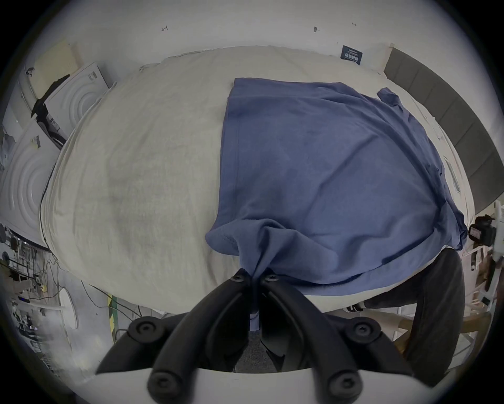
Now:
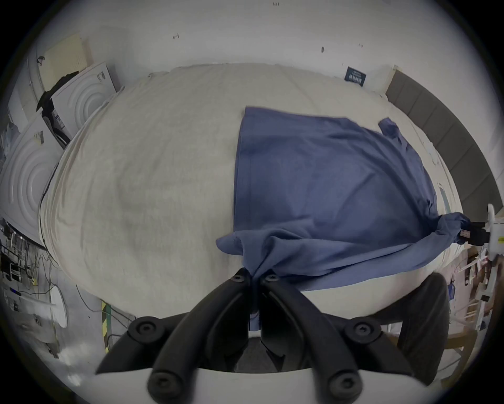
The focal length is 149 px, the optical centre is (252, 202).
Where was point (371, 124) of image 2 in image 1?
[369, 93]
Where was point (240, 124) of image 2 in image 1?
[229, 93]
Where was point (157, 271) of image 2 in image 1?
[140, 244]
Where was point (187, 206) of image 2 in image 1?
[171, 172]
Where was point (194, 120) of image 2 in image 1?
[183, 95]
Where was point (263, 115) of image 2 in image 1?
[253, 84]
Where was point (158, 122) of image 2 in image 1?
[149, 103]
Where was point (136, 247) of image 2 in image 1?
[121, 221]
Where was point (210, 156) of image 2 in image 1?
[197, 123]
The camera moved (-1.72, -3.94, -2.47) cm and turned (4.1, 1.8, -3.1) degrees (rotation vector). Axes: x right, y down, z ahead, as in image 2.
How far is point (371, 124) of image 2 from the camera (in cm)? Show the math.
Same point in image 1: (369, 93)
Lens distortion: too large to triangulate
Depth ≈ 34.6 cm
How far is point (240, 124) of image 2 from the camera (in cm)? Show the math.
Same point in image 1: (229, 93)
Lens distortion: too large to triangulate
Depth ≈ 28.3 cm
